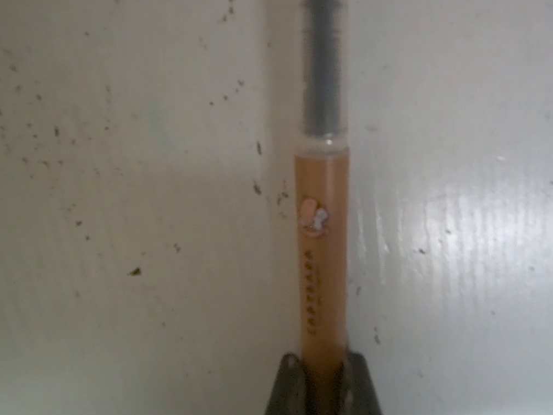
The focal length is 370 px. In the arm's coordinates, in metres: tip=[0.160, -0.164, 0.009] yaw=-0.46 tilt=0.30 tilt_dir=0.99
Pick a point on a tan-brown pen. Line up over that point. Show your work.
Tan-brown pen: at (322, 238)
Going straight down, the gripper lands at: (321, 379)
Offset right in the picture ~ 0.000 m
Offset up in the picture ~ 0.039 m
Picture right, in the arm's axes = (cos(yaw), sin(yaw)) = (cos(-0.46), sin(-0.46)) = (0.896, -0.444)
Picture up, in the arm's axes = (-sin(yaw), cos(yaw)) = (0.444, 0.896)
Move = offset right * picture right + offset up * picture up = 0.000 * (0.896, -0.444) + 0.039 * (0.444, 0.896) = (0.017, 0.035) m
Target = tip + move = (0.160, -0.164) + (0.017, 0.035) = (0.177, -0.129) m
Length of the move = sqrt(0.017**2 + 0.035**2) = 0.039 m
Lined up before moving (within 0.02 m)? 0.039 >= 0.02, so no
